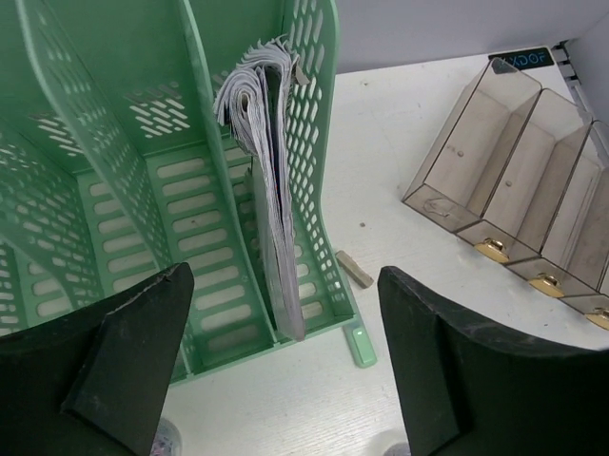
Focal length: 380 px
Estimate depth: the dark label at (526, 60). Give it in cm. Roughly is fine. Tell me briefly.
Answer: The z-distance from the camera to the dark label at (526, 60) is 58 centimeters.
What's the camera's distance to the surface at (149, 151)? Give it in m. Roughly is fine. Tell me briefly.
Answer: The surface at (149, 151) has a depth from the camera of 0.43 meters.
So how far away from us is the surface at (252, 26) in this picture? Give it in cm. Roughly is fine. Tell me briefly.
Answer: The range from the camera to the surface at (252, 26) is 29 centimeters.
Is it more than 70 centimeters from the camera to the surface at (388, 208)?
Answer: no
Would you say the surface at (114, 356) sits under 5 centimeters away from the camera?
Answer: no
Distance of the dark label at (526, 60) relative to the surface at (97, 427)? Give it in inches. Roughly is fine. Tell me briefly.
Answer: The Euclidean distance from the surface at (97, 427) to the dark label at (526, 60) measures 28 inches.
